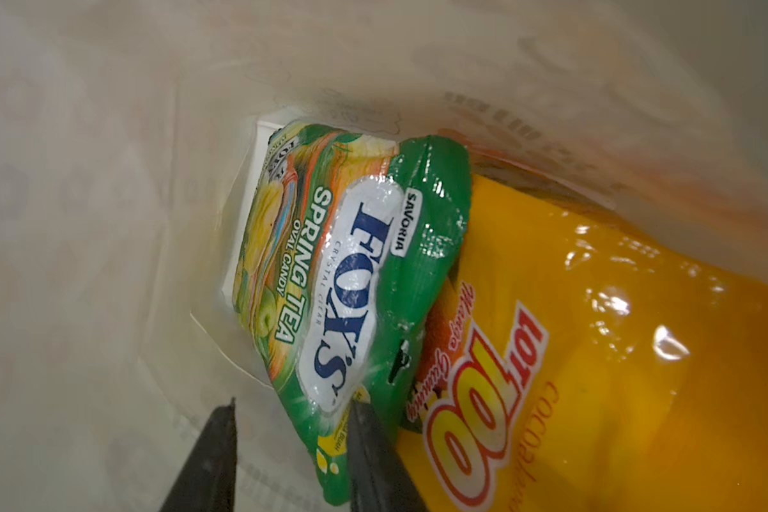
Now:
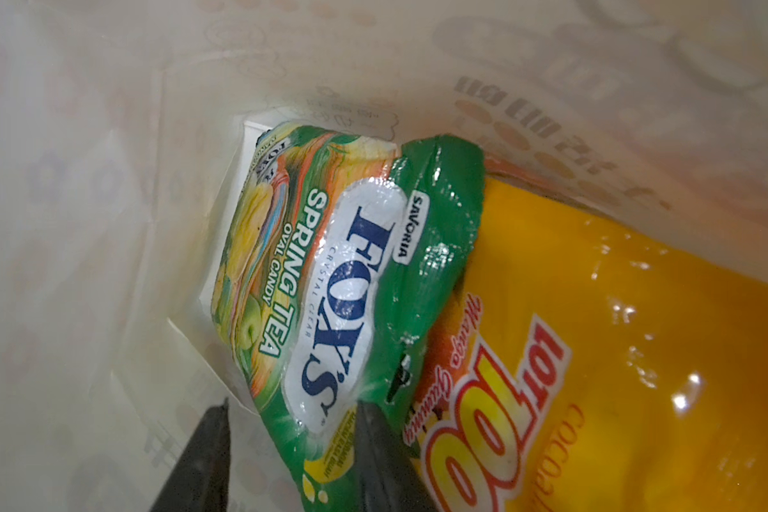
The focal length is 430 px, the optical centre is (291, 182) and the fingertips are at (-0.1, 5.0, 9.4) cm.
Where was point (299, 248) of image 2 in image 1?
[307, 242]
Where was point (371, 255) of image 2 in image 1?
[373, 248]
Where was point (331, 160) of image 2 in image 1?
[335, 158]
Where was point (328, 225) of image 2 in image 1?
[333, 221]
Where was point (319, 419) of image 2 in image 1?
[330, 399]
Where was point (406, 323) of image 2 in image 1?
[403, 311]
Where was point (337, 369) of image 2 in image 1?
[345, 353]
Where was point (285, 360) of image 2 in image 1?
[298, 346]
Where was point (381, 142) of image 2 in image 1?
[382, 140]
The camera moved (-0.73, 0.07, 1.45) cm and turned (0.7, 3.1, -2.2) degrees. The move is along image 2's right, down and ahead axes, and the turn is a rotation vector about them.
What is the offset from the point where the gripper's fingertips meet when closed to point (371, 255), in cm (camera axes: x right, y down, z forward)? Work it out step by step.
In image 1: (373, 248)
Lens distortion: small
Without the rotation = (373, 248) rotated by (-0.7, -3.1, 2.2) degrees = (347, 255)
Shift in x = 347 − 371 = -24 px
Pixels from centre = 347 − 291 = 56 px
Depth = (focal length × move right − pixels from centre × move ahead) ÷ shift = (430 × (-0.73) − 56 × 1.45) ÷ (-24) = (-313.9 − 81.2) ÷ (-24) = -395.1 ÷ (-24) = 16.5 cm
Right of the camera ≈ 3.1 cm
Down from the camera ≈ 2.6 cm
From the fingertips = (right, down, depth) − fingertips = (3.1, 2.6, 16.5) − (-0.1, 5.0, 9.4) = (3.2, -2.4, 7.1) cm
Between the fingers? no
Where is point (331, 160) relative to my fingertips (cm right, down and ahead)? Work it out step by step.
In image 1: (335, 158)
Lens distortion: small
Without the rotation = (335, 158) rotated by (-0.7, -3.1, 2.2) degrees = (312, 165)
Shift in x = 312 − 331 = -19 px
Pixels from centre = 312 − 291 = 21 px
Depth = (focal length × move right − pixels from centre × move ahead) ÷ shift = (430 × (-0.73) − 21 × 1.45) ÷ (-19) = (-313.9 − 30.45) ÷ (-19) = -344.35 ÷ (-19) = 18.1 cm
Right of the camera = (x − centre x) × depth ÷ focal length = (331 − 291) × 18.1 ÷ 430 = 1.7 cm
Down from the camera = (y − centre y) × depth ÷ focal length = (160 − 182) × 18.1 ÷ 430 = -0.9 cm
From the fingertips = (right, down, depth) − fingertips = (1.7, -0.9, 18.1) − (-0.1, 5.0, 9.4) = (1.8, -5.9, 8.7) cm
Between the fingers? no
